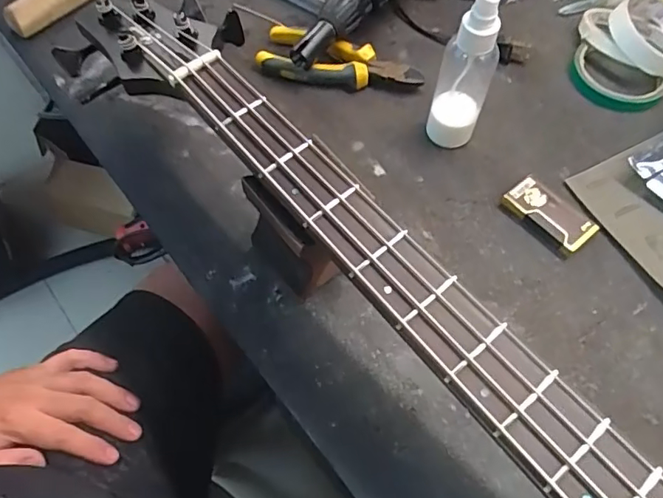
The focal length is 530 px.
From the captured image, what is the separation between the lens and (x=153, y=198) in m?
0.443

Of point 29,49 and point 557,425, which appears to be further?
point 29,49

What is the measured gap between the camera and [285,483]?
1.058 metres

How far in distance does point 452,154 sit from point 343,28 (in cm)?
15.5

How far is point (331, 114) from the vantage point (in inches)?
19.48

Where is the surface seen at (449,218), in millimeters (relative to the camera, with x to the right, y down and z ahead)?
(97, -25, 436)

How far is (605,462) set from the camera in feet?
0.839

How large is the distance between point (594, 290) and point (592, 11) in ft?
1.008

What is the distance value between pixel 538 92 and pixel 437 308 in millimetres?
314

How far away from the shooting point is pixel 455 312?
0.947ft

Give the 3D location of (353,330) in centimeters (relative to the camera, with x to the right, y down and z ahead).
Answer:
(1.6, 5.9, 38.5)

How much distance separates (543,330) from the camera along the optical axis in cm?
38.5

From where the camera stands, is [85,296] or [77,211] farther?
[85,296]

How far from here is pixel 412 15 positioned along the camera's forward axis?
0.538 m

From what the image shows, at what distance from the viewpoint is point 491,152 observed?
465mm

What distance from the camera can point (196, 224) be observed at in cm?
42.8

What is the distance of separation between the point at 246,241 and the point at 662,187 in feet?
1.107

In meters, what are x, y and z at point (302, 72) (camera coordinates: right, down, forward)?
(-0.027, -0.162, 0.487)

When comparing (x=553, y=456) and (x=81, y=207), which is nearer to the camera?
(x=553, y=456)

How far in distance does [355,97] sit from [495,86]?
0.130 m

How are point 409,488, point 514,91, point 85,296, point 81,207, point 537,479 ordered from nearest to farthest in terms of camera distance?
point 537,479 → point 409,488 → point 514,91 → point 81,207 → point 85,296

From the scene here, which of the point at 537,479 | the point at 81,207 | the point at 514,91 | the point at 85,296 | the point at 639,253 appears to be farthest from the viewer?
the point at 85,296

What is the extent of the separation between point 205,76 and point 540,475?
0.305 metres
